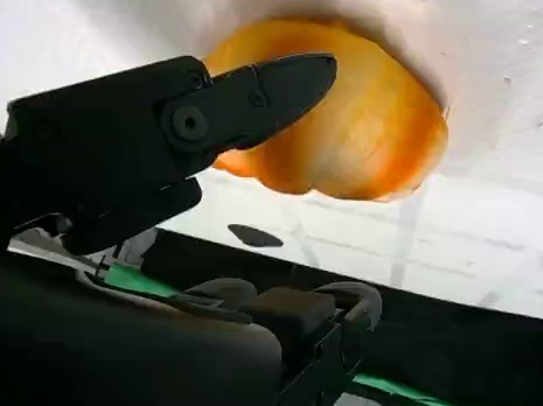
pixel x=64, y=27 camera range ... 218 millimeters
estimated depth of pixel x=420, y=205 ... 274 millimeters
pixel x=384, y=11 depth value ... 144 millimeters
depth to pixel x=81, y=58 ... 241 millimeters
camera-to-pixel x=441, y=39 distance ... 146 millimeters
